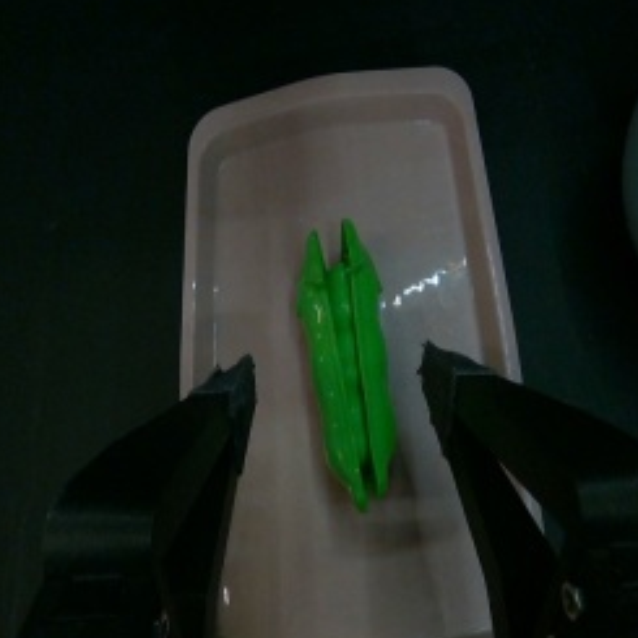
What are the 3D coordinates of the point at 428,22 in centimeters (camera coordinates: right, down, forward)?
(5.6, -11.4, 20.8)

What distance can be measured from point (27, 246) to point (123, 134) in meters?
0.065

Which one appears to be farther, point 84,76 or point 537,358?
point 84,76

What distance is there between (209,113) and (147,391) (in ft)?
0.337

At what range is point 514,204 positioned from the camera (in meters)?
0.183

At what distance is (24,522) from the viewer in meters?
0.176

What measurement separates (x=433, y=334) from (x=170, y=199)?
0.135 metres

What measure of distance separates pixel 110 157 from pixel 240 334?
0.344 ft

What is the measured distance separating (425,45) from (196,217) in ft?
0.427

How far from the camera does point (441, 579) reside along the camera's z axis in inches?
6.20

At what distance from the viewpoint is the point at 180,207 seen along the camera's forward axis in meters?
0.201

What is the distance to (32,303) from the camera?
0.199 meters

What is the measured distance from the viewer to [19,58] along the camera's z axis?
234mm

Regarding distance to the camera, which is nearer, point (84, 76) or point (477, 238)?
point (477, 238)

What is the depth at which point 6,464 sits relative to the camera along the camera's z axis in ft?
0.599

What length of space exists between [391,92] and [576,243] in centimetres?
9.6

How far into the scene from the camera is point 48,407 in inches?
7.34

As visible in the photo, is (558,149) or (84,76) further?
(84,76)

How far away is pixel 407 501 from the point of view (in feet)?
0.540

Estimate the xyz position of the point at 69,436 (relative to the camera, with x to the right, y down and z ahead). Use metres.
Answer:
(-0.112, 0.040, 0.182)

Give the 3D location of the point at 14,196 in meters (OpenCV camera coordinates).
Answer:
(-0.161, -0.048, 0.214)
